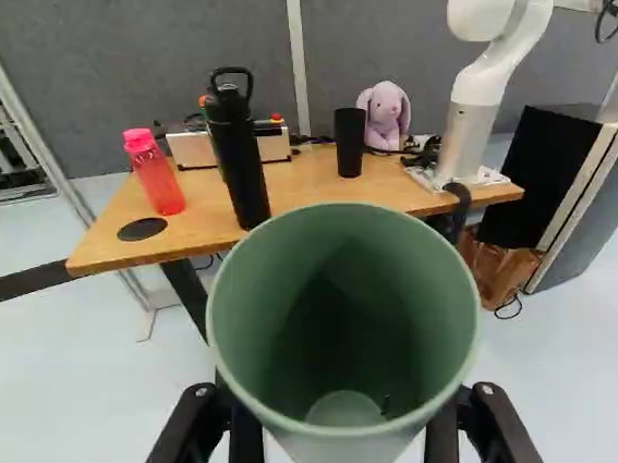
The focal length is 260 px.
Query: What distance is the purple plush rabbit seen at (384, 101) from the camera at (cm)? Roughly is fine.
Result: I'd say 82 cm.
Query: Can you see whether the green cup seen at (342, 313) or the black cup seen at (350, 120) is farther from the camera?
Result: The black cup, by depth.
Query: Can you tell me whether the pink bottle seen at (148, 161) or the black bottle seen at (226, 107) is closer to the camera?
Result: Pretty sure it's the black bottle.
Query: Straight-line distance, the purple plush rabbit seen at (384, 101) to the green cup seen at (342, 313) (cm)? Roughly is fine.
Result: Roughly 88 cm.
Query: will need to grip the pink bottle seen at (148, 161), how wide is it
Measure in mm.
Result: About 62 mm across.
